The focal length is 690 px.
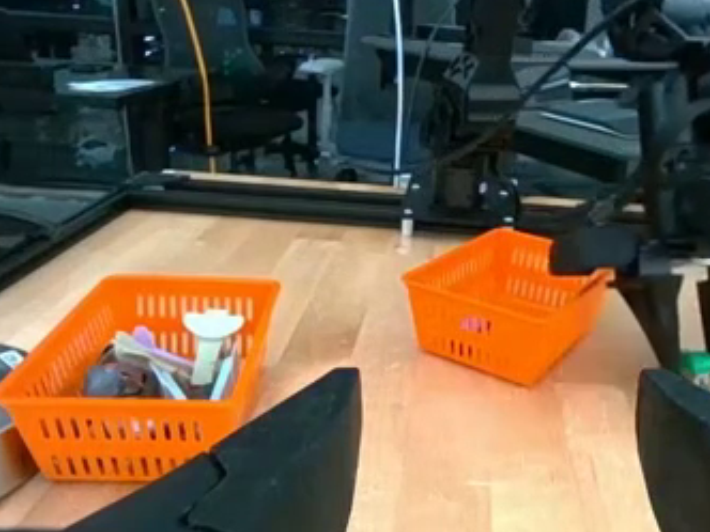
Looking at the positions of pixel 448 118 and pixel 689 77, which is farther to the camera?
pixel 448 118

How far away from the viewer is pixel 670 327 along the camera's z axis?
45.3 centimetres

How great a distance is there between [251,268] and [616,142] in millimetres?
610

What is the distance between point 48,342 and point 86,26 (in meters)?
2.996

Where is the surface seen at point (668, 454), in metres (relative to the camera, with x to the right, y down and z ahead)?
(0.042, 0.025, 0.088)

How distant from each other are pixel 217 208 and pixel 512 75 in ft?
1.178

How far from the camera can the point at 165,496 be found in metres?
0.066

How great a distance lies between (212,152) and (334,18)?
41.94 inches

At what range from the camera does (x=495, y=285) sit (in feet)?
1.965

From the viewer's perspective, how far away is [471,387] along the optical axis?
1.510 ft

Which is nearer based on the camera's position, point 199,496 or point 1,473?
point 199,496

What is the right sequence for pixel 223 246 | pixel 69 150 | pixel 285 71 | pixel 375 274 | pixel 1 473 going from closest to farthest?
pixel 1 473, pixel 375 274, pixel 223 246, pixel 69 150, pixel 285 71

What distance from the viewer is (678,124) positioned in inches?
17.42

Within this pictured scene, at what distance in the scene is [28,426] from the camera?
0.343m

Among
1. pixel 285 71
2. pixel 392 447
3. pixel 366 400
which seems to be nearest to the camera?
pixel 392 447

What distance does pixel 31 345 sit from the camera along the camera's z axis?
19.92 inches

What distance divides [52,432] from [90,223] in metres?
0.432

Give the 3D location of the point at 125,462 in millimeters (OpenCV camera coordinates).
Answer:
(-113, 98, 356)

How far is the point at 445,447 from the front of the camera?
39.8 centimetres

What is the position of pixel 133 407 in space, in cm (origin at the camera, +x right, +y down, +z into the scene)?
(-10.1, 6.6, 33.3)

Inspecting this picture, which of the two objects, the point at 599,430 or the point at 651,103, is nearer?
the point at 599,430

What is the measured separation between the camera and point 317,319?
1.818 ft

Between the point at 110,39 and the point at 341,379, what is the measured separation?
3.314 m
